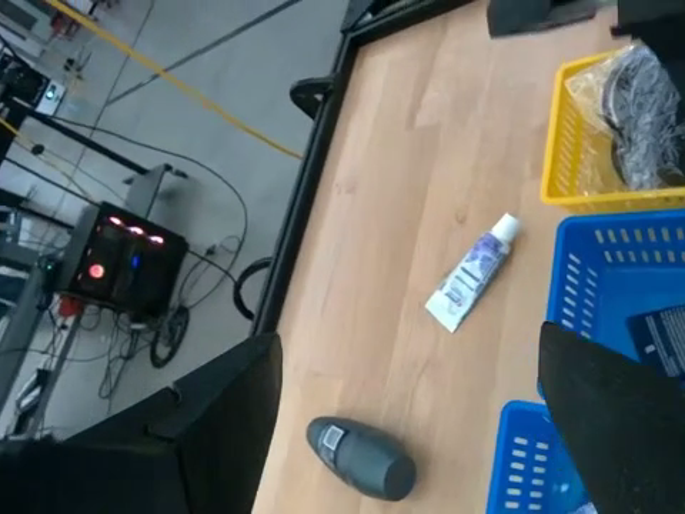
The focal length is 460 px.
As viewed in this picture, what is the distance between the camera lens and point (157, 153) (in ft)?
11.056

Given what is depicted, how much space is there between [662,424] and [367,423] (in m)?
0.341

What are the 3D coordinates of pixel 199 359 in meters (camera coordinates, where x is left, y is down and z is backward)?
(0.651, 0.465, -2.128)

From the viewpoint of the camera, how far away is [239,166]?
2564 mm

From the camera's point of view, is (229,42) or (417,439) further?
(229,42)

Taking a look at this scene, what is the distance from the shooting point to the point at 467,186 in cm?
41.1

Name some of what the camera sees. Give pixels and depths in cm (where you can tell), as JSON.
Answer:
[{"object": "yellow basket", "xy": [564, 143], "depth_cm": 31.2}, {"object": "dark mesh puff", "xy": [645, 92]}, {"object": "grey bottle", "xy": [364, 457], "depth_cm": 32.6}]

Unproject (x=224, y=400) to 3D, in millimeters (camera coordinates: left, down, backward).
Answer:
(19, 23, -75)

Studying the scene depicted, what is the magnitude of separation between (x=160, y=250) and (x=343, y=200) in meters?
2.267

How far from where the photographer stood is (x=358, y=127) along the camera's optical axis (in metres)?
0.546

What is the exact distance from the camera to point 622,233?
26.6 cm

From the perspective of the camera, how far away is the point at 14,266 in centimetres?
241.8

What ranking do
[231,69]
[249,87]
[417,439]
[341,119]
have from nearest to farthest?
1. [417,439]
2. [341,119]
3. [249,87]
4. [231,69]

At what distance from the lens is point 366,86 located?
0.569m

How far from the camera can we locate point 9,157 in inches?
106.05

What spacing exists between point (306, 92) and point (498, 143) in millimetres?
293

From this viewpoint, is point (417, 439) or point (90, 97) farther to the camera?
point (90, 97)

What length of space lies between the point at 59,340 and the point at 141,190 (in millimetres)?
1038
